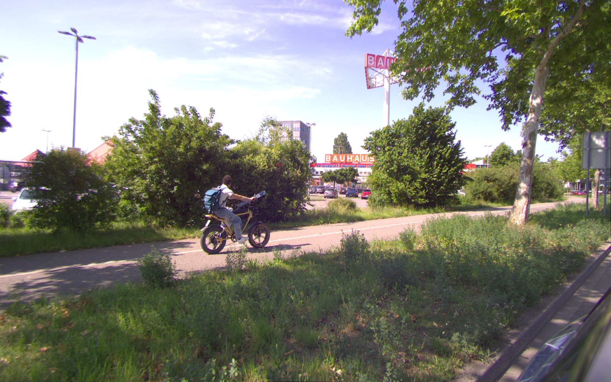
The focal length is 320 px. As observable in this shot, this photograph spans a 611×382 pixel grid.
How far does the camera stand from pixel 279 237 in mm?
8886

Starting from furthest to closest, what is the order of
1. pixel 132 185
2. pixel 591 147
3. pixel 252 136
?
pixel 591 147
pixel 252 136
pixel 132 185

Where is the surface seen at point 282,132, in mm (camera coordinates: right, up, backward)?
(-750, 2096, -12667)

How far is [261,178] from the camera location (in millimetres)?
11452

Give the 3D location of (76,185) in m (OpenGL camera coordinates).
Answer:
(-6.17, 0.06, -8.66)

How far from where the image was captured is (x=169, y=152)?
9.80m

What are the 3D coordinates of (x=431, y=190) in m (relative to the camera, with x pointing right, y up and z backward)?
(7.97, -0.19, -19.35)

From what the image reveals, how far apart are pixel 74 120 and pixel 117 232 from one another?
20377mm

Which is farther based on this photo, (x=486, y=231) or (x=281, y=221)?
(x=281, y=221)

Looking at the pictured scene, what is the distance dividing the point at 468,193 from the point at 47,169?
27054mm

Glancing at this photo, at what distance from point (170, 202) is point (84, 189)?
93.8 inches

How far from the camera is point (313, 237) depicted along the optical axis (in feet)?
28.8

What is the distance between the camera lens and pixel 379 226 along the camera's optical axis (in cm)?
1137

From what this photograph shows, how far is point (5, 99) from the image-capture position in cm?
760

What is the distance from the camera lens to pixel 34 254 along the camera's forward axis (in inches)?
260

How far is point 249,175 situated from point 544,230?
920cm

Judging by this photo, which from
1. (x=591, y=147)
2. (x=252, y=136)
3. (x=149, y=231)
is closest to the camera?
(x=149, y=231)

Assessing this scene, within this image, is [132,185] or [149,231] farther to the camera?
[132,185]

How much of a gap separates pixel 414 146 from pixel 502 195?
11.1 metres

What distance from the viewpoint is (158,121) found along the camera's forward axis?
1025cm

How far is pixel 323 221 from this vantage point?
12.3 m

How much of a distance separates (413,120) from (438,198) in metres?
4.92

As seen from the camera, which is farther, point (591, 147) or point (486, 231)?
point (591, 147)
